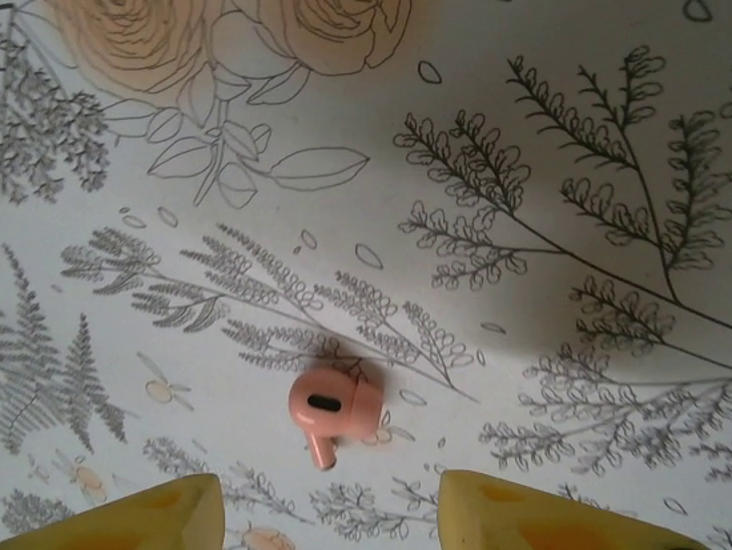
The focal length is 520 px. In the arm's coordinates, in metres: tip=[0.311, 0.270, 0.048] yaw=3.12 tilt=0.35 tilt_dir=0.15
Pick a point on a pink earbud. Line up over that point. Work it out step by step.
Pink earbud: pixel (330, 406)
Spot straight below the gripper: (372, 398)
Error right in the picture ≈ -0.008 m
Error up in the picture ≈ -0.002 m
Picture right, in the arm's axes = (cos(yaw), sin(yaw)) = (cos(3.12), sin(3.12)) = (-1.000, 0.022)
Picture up, in the arm's axes = (-sin(yaw), cos(yaw)) = (-0.022, -1.000)
Move = error right * picture right + error up * picture up = -0.008 * (-1.000, 0.022) + (-0.002) * (-0.022, -1.000) = (0.008, 0.002) m
Target = tip + move = (0.311, 0.270) + (0.008, 0.002) = (0.319, 0.272) m
Length of the move = sqrt(0.008^2 + 0.002^2) = 0.008 m
Lined up already (within 0.02 m)? 0.008 < 0.02, so yes
